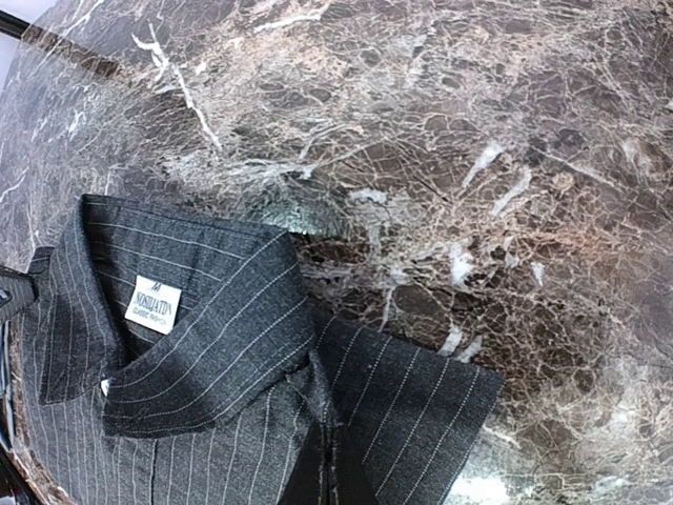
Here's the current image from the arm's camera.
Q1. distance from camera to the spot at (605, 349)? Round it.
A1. It's roughly 11 centimetres from the lens.

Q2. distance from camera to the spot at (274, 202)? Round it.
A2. It's roughly 16 centimetres from the lens.

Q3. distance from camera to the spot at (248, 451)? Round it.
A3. It's roughly 13 centimetres from the lens.

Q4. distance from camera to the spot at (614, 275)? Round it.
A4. It's roughly 11 centimetres from the lens.

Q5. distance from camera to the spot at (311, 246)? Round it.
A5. It's roughly 16 centimetres from the lens.

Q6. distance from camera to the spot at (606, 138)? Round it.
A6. It's roughly 11 centimetres from the lens.

